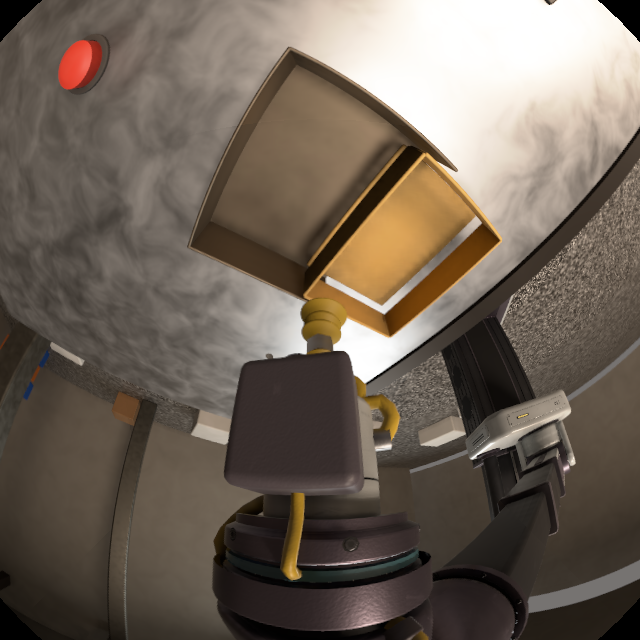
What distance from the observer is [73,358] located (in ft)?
4.76

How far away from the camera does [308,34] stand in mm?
105

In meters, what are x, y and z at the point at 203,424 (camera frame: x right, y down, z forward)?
(-1.159, 1.039, 2.215)

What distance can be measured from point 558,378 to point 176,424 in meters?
5.36

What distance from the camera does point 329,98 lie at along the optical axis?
0.14m

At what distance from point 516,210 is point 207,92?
1.061 feet

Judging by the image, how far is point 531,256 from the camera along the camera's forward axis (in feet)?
0.79

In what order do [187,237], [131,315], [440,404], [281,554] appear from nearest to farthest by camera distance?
[281,554]
[187,237]
[131,315]
[440,404]

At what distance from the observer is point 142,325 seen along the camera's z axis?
13.23 inches

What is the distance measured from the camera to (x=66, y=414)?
215.4 cm

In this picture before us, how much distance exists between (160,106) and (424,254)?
0.964 feet

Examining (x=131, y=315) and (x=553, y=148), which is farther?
(x=131, y=315)

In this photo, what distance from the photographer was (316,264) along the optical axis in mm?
221

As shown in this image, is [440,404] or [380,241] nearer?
[380,241]

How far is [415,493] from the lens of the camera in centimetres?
551.4

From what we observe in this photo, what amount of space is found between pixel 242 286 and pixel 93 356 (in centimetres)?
45.2

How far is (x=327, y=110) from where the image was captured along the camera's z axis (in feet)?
0.50

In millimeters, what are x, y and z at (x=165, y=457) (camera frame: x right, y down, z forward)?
(-2207, 1964, 2815)

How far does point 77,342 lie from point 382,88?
2.183 ft

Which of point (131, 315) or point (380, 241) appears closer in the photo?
point (380, 241)

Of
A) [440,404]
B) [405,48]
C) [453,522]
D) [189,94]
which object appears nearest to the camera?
[405,48]

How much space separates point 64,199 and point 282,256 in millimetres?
298

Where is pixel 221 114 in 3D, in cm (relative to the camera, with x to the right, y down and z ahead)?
(-8.1, -17.0, 15.2)
